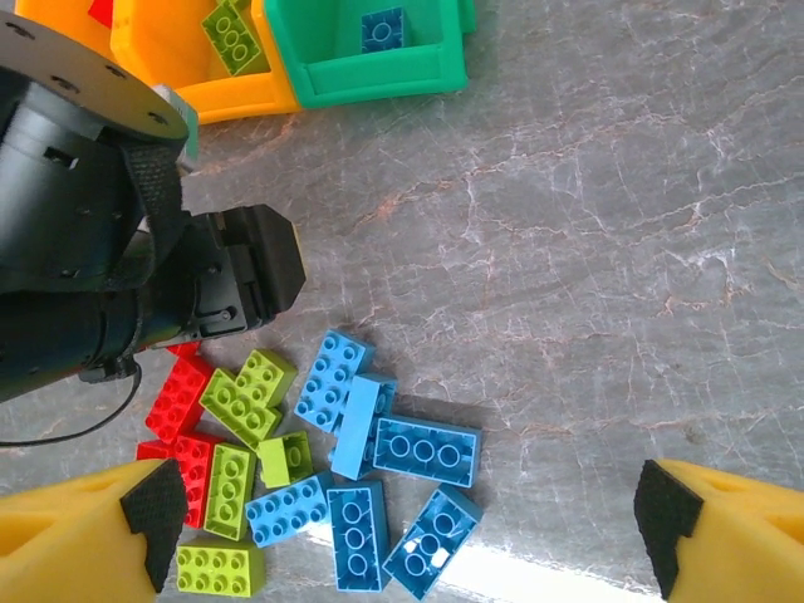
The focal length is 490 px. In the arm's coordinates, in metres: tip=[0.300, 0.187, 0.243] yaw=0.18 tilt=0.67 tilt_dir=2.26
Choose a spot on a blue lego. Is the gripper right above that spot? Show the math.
Blue lego: pixel (417, 562)
Spot straight below the gripper: (540, 395)
Error right in the image ≈ -0.076 m
Error up in the image ≈ -0.103 m
Image right, in the arm's axes = (cos(yaw), sin(yaw)) = (cos(0.18), sin(0.18)) = (0.984, 0.179)
Image up, in the arm's axes = (-sin(yaw), cos(yaw)) = (-0.179, 0.984)
Move = error right * image right + error up * image up = -0.076 * (0.984, 0.179) + (-0.103) * (-0.179, 0.984) = (-0.056, -0.115) m
Goal = tip + move = (0.300, 0.187) + (-0.056, -0.115) = (0.244, 0.072) m
Distance to move = sqrt((-0.056)^2 + (-0.115)^2) = 0.128 m
Lined up (within 0.02 m)? 0.128 >= 0.02, so no
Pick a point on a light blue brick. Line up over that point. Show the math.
Light blue brick: pixel (372, 392)
Spot straight below the gripper: (540, 395)
Error right in the image ≈ -0.099 m
Error up in the image ≈ 0.002 m
Image right, in the arm's axes = (cos(yaw), sin(yaw)) = (cos(0.18), sin(0.18)) = (0.984, 0.179)
Image up, in the arm's axes = (-sin(yaw), cos(yaw)) = (-0.179, 0.984)
Move = error right * image right + error up * image up = -0.099 * (0.984, 0.179) + 0.002 * (-0.179, 0.984) = (-0.098, -0.016) m
Goal = tip + move = (0.300, 0.187) + (-0.098, -0.016) = (0.202, 0.171) m
Distance to move = sqrt((-0.098)^2 + (-0.016)^2) = 0.099 m
Lined up to begin with (within 0.02 m)? 0.099 >= 0.02, so no
